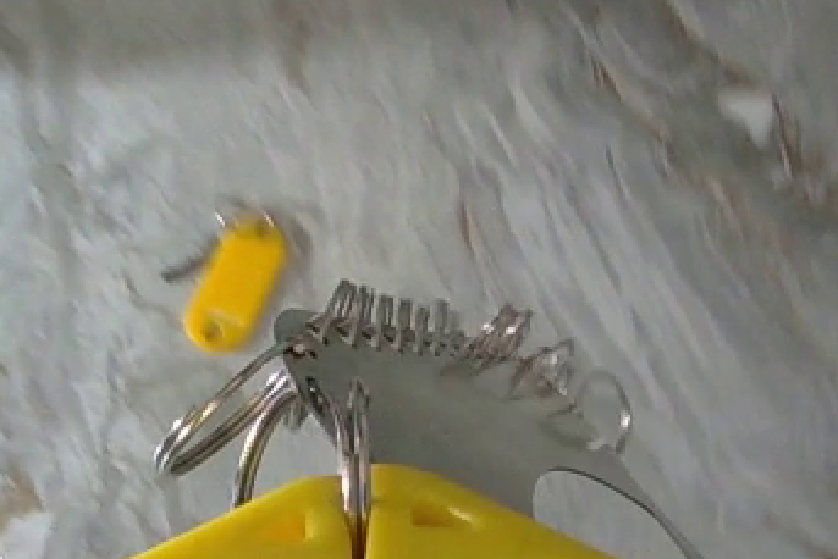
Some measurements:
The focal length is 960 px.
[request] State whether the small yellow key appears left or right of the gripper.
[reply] Left.
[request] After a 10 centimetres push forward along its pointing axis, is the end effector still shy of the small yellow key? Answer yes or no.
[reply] Yes.
